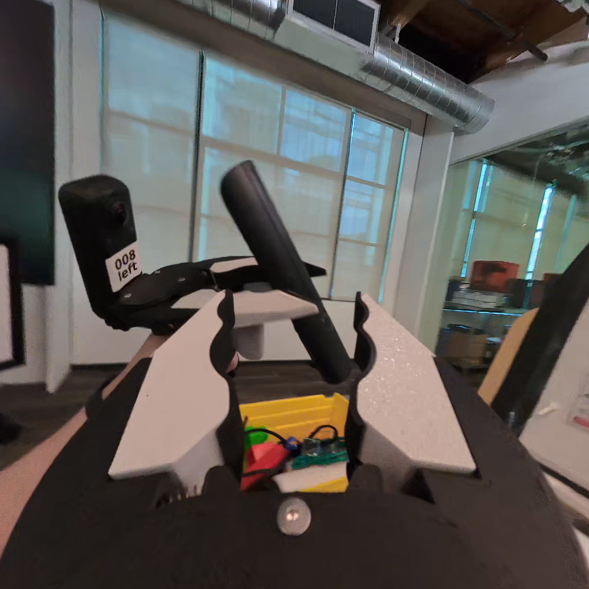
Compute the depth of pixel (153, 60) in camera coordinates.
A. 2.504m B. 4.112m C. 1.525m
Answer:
A.
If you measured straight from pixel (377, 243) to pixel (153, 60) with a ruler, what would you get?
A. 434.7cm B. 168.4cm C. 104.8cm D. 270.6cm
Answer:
D.
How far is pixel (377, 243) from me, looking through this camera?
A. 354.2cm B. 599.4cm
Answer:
A.
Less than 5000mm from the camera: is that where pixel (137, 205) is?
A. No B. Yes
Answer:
B.
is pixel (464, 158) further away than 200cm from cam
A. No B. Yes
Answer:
B.
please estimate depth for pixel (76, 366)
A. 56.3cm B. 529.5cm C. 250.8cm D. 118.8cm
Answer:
C.
